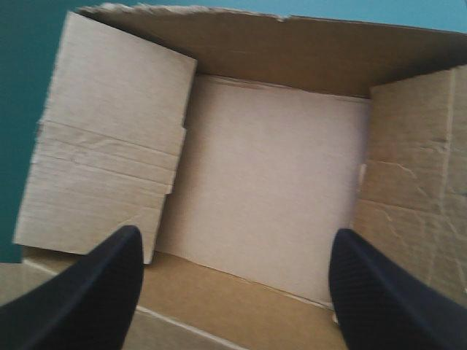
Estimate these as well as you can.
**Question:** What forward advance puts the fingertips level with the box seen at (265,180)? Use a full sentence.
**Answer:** The forward distance from the fingertips along the approach axis to the box is 19.7 cm.

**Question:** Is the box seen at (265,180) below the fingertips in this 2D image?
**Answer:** No.

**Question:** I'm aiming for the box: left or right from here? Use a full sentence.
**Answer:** Compared with the jaws, the box is off to the right.

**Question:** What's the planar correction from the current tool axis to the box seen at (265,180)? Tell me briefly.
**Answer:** Go 2.8 cm to the right and 6.2 cm down.

